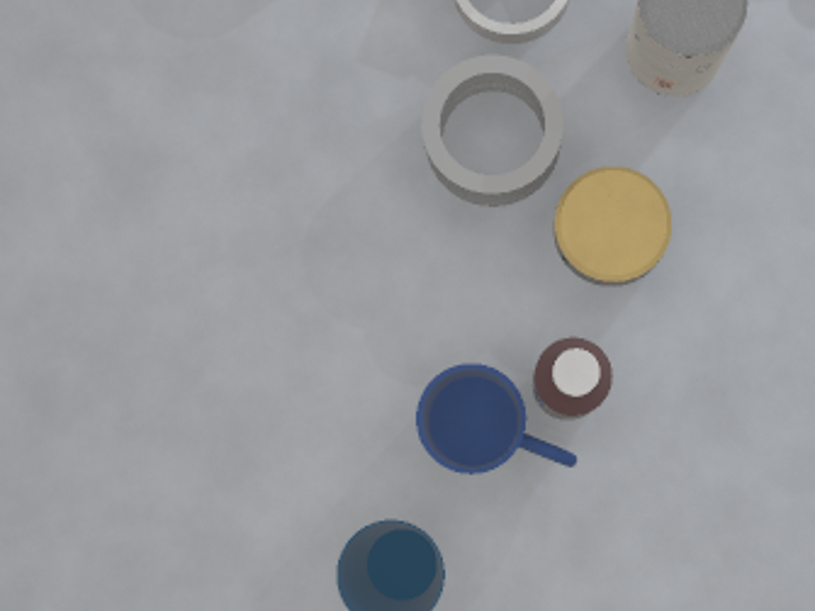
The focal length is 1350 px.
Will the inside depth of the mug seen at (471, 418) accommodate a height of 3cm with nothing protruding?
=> Yes.
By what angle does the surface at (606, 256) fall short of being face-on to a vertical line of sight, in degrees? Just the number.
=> 0
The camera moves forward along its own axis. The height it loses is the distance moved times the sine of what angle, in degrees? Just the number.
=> 82
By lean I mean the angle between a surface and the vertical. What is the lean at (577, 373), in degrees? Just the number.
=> 90
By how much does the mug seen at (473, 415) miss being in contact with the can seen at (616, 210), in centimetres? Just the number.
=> 9
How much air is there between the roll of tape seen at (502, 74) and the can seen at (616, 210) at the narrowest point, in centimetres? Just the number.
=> 2
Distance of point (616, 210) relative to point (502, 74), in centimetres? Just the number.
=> 13
